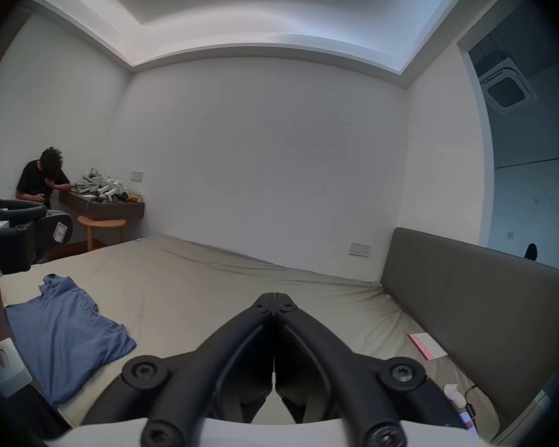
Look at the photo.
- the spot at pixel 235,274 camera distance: 1.145 metres
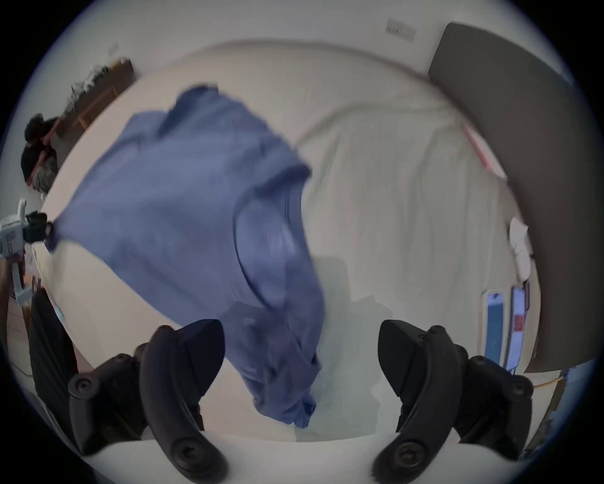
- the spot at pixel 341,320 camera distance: 0.152 metres
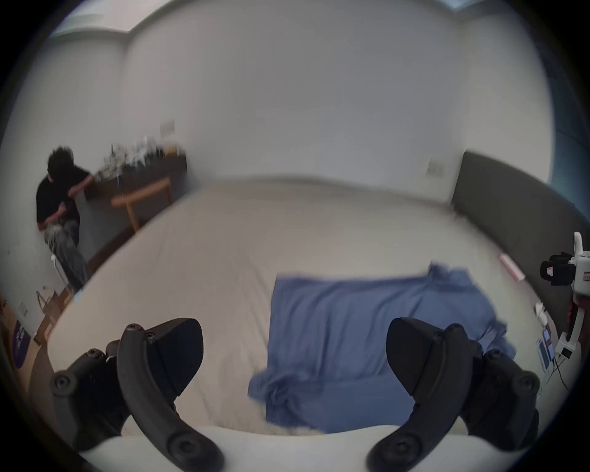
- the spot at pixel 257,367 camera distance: 0.258 metres
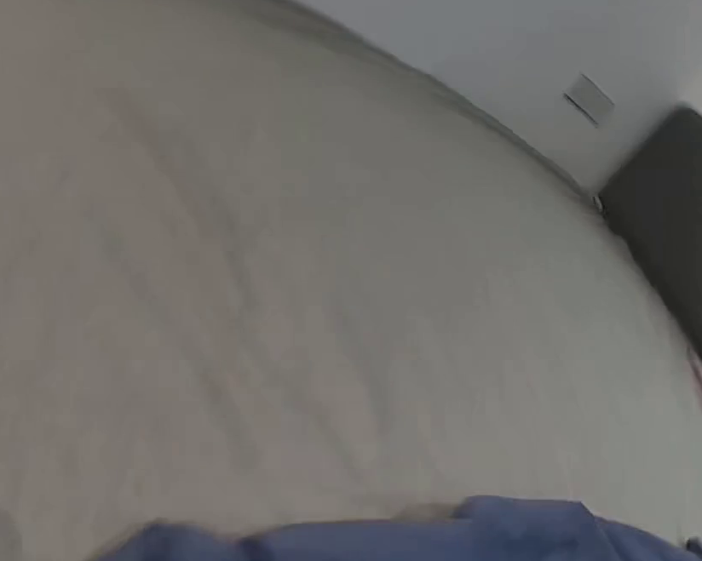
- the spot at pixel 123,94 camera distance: 0.280 metres
